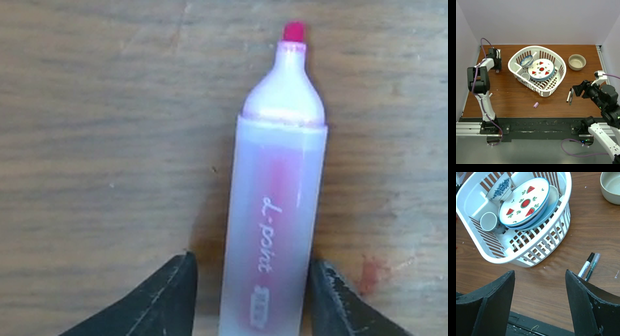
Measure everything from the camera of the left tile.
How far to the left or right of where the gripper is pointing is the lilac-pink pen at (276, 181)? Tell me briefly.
Close to 7 mm to the right.
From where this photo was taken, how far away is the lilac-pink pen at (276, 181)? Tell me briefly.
132 mm or so.
